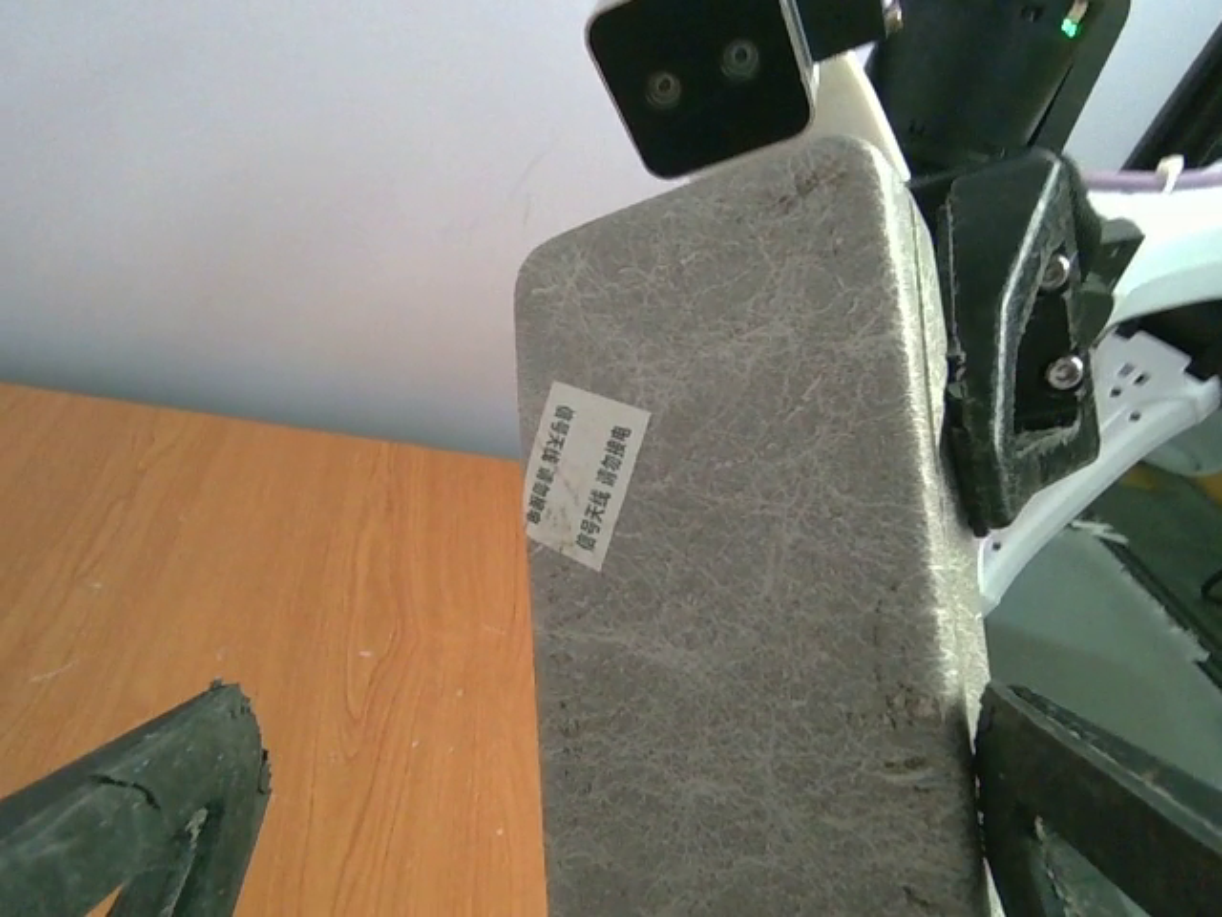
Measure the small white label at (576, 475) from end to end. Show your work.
True size ≈ 2.5 cm
Edge pixels: (554, 548), (602, 395)
Apparent size = sqrt((602 - 554)^2 + (548 - 395)^2) = 160 px
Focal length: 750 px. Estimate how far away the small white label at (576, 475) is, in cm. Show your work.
Depth = focal length * true size / apparent size = 750 * 2.5 / 160 = 11.7 cm
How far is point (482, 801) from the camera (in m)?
0.44
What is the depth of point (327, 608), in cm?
52.3
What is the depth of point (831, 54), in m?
0.16
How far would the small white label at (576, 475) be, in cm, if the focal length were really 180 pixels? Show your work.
Depth = focal length * true size / apparent size = 180 * 2.5 / 160 = 2.8 cm
